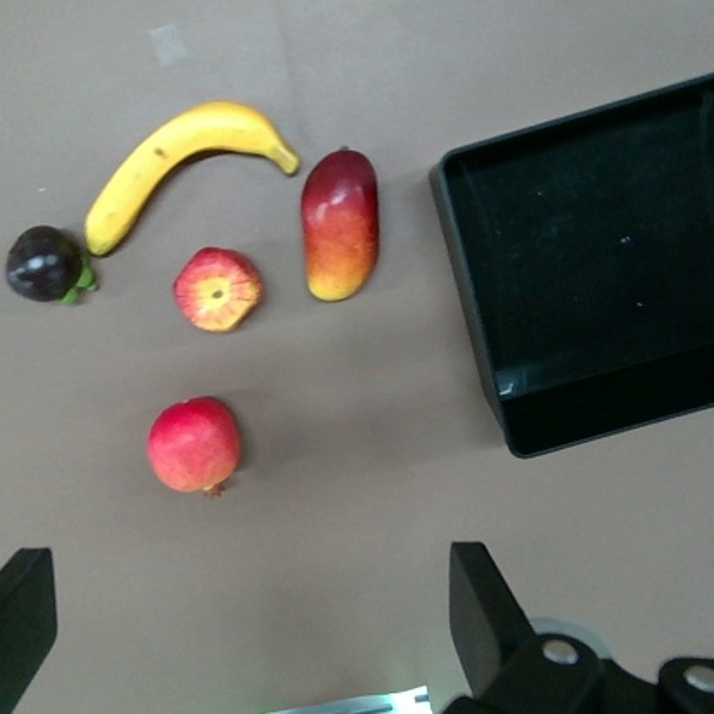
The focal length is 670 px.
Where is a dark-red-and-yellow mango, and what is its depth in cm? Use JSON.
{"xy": [341, 185], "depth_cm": 51.9}
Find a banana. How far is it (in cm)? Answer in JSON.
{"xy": [218, 125], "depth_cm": 52.9}
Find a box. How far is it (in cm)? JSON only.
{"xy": [649, 242], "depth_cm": 57.8}
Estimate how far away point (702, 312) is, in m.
0.59
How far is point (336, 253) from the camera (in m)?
0.53
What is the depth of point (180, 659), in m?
0.66
